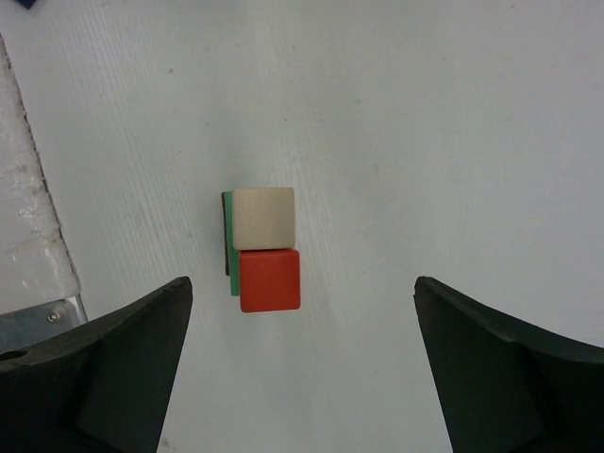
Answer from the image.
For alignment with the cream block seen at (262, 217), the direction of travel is left.
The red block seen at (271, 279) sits 24 millimetres from the gripper's fingertips.
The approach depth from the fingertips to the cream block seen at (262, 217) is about 36 millimetres.
